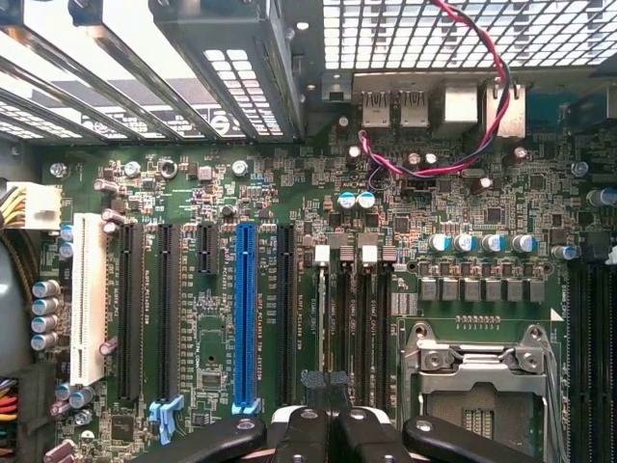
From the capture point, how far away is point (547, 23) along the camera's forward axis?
12.4 centimetres

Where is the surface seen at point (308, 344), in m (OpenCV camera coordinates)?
(0.001, 0.056, 0.194)

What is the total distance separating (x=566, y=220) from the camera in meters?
0.188

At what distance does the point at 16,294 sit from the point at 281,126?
16.5 centimetres

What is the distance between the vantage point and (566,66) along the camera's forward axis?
155 mm

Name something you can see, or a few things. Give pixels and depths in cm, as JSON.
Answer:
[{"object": "motherboard", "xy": [463, 193], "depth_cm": 19.2}]

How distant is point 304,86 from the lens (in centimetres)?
17.2

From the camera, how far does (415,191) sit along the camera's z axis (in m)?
0.192

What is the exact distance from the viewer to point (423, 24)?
4.94 inches

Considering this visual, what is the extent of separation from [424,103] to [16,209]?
7.86 inches

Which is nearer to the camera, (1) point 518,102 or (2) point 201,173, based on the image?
(1) point 518,102

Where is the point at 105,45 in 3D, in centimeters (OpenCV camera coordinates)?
(-5.5, -5.2, 10.3)

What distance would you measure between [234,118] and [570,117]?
0.538ft

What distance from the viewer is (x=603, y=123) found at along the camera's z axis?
173mm

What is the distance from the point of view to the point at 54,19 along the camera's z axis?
9.5 cm

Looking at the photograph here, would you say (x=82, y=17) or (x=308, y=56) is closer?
(x=82, y=17)

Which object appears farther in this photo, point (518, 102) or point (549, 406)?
point (549, 406)

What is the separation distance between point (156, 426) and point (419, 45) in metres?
0.217
